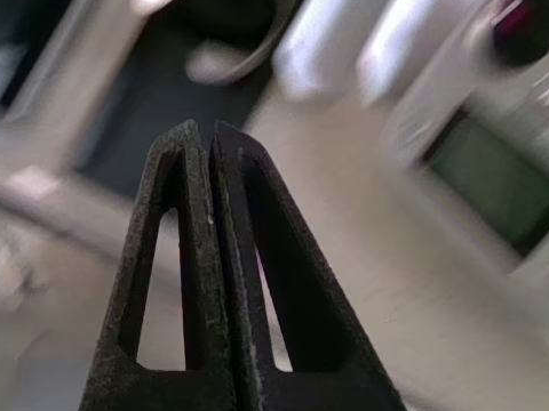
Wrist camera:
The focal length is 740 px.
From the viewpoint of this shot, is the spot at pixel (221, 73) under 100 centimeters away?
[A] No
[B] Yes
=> B
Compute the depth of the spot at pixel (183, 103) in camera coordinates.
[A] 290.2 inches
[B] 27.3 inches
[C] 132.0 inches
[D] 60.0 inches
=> B
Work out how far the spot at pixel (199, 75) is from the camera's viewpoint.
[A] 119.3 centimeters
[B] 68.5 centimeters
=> B
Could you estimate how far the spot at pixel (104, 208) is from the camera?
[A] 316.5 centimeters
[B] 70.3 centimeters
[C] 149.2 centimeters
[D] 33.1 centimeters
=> B
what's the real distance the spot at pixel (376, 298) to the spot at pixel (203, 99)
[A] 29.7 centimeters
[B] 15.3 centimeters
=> A
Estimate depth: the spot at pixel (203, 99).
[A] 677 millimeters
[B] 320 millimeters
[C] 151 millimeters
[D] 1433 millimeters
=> A
